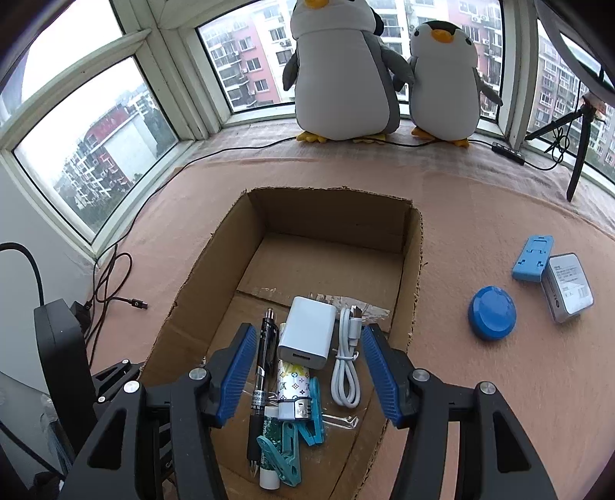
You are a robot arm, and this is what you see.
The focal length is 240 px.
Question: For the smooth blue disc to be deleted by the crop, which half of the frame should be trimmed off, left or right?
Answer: right

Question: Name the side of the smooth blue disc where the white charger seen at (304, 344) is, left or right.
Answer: left

